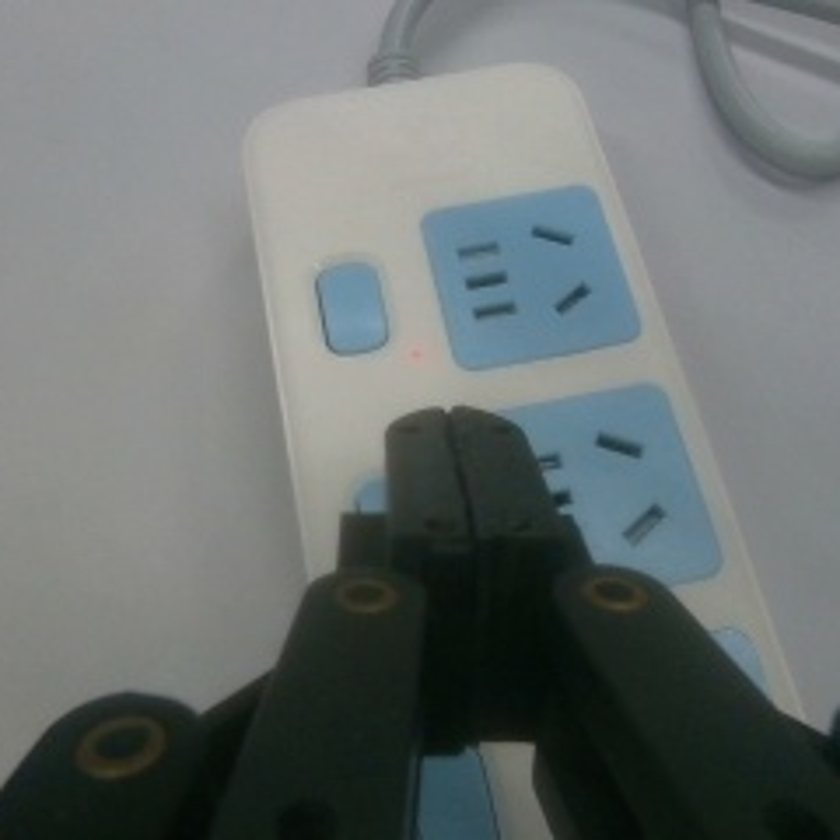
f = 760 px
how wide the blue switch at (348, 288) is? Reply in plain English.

That'd be about 0.011 m.

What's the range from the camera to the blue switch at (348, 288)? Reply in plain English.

Somewhere near 0.140 m.

